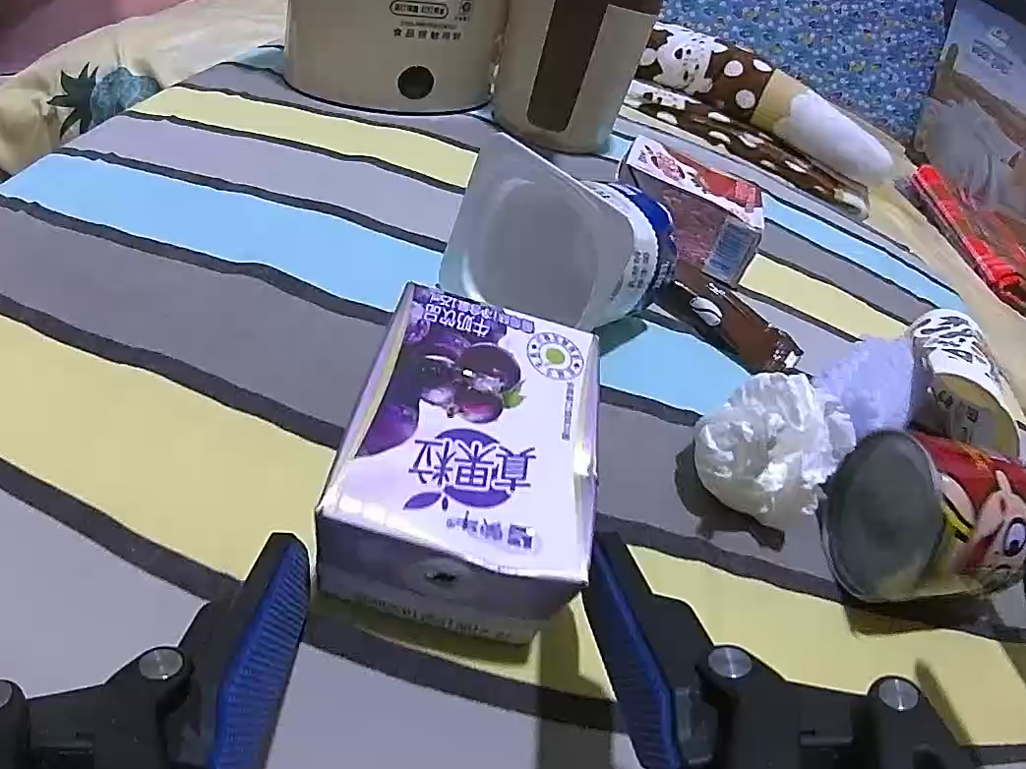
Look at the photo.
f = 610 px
<question>Would a ruler show the purple-and-white drink carton at (453, 512) as wider than 0.02 m? Return a boolean.</question>
<answer>True</answer>
<question>Give me the range from the camera to the red cartoon can at (924, 512). I need it in m. Number only.</question>
<answer>0.127</answer>
